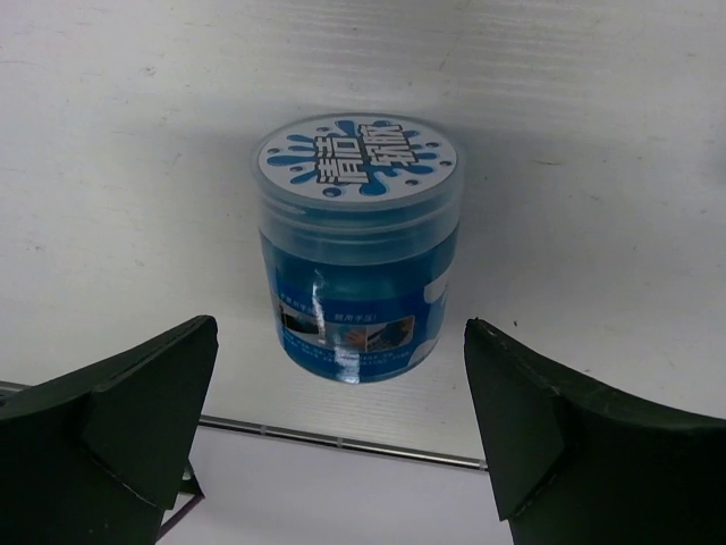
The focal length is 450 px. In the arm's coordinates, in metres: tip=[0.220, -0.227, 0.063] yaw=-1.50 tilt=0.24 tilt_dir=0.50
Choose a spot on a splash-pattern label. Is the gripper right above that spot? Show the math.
Splash-pattern label: at (359, 159)
Where the gripper would land: (338, 327)
Gap right in the image ≈ 0.005 m
Gap up in the image ≈ 0.053 m
Image right, in the arm's axes = (cos(yaw), sin(yaw)) = (cos(-1.50), sin(-1.50)) = (0.071, -0.997)
Image up, in the arm's axes = (-sin(yaw), cos(yaw)) = (0.997, 0.071)
Move = gap right × image right + gap up × image up = 0.005 × (0.071, -0.997) + 0.053 × (0.997, 0.071) = (0.053, -0.001) m
Goal = tip + move = (0.220, -0.227) + (0.053, -0.001) = (0.273, -0.228) m
Distance to move = √(0.053² + (-0.001)²) = 0.053 m
Lined up (within 0.02 m)? 0.053 ≥ 0.02, so no
